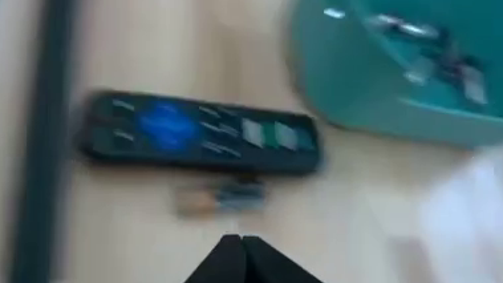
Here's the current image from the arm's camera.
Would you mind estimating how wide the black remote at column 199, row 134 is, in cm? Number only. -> 3.9
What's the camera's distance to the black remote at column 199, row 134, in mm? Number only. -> 233
